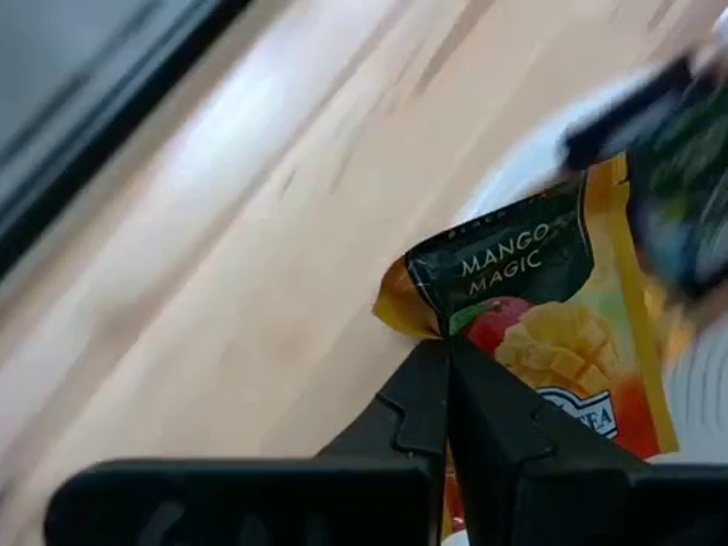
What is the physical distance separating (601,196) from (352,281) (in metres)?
0.158

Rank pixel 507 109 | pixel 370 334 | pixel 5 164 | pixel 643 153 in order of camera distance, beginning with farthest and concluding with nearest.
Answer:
1. pixel 5 164
2. pixel 507 109
3. pixel 370 334
4. pixel 643 153

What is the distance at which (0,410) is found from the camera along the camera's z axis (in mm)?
273

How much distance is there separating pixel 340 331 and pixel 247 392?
0.054m

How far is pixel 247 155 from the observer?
0.298 m

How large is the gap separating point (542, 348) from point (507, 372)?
0.029m

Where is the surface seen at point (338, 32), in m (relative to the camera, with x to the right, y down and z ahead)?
(-0.015, -0.155, 0.319)

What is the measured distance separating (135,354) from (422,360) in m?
0.221

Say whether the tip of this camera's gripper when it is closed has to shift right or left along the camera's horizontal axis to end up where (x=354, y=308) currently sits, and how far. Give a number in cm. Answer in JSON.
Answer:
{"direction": "left", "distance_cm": 2.5}

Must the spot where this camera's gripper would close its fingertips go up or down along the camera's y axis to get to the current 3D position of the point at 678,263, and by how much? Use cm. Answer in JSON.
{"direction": "up", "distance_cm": 2.4}

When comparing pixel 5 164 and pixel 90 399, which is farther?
pixel 5 164

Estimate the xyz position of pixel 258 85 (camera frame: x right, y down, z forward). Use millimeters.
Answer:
(-65, -118, 316)

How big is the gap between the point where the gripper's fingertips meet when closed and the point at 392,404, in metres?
0.040

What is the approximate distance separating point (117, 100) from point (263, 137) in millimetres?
99

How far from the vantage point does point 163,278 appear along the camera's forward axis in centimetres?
28.0

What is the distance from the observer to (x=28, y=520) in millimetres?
247

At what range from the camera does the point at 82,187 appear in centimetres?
31.7

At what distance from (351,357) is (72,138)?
0.226m

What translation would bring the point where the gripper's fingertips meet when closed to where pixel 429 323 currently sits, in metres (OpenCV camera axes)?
(-0.005, -0.009, 0.003)

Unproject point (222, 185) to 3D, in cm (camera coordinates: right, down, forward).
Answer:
(-8.1, -5.1, 29.4)

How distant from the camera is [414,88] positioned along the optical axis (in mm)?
289

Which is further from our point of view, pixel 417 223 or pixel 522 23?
pixel 522 23

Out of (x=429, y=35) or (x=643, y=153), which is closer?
(x=643, y=153)

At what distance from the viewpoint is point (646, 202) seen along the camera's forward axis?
0.161m

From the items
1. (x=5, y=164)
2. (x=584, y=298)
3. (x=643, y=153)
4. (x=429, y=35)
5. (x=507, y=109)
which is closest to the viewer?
(x=584, y=298)

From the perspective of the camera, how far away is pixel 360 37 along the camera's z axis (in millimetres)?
313

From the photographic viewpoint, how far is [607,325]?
10.7 cm
